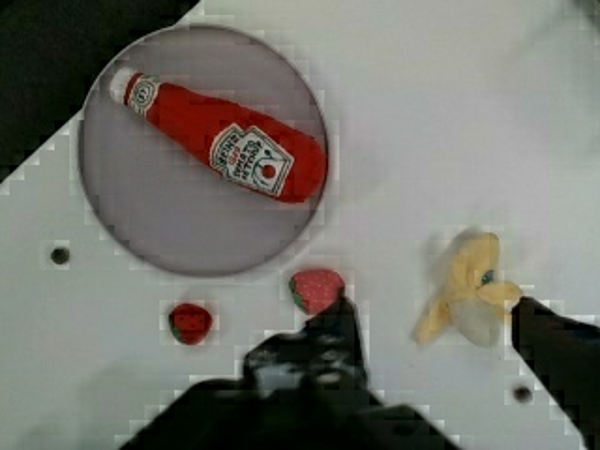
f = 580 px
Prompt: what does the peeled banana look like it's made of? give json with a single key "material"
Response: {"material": "soft plush fabric"}

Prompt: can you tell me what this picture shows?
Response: a gripper's view looking down at some toy-like food and a round plate on a pale surface.

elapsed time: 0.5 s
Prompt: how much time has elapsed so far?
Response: 0.5 seconds have elapsed.

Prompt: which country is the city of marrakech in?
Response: morocco

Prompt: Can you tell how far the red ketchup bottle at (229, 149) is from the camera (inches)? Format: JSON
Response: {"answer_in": 20.5}

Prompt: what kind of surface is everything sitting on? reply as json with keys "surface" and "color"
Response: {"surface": "flat tabletop", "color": "white"}

